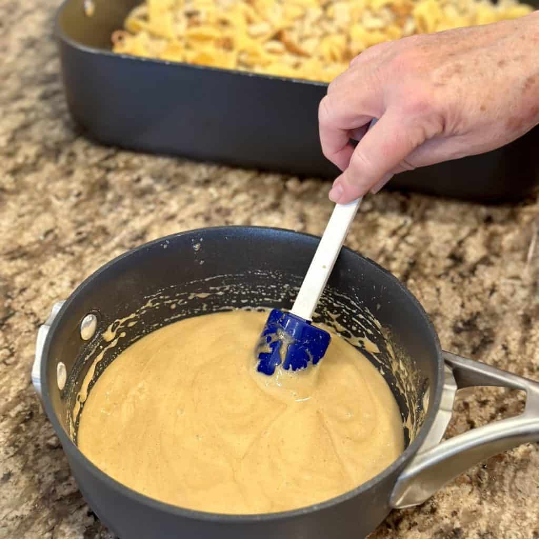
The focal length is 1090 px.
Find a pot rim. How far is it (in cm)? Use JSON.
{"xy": [226, 516], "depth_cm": 47.2}
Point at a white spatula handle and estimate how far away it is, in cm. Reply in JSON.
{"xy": [325, 255], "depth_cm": 59.6}
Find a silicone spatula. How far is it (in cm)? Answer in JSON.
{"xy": [296, 325], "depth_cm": 60.7}
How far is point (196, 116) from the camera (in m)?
0.777
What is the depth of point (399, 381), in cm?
61.6
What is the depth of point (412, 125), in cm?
56.1
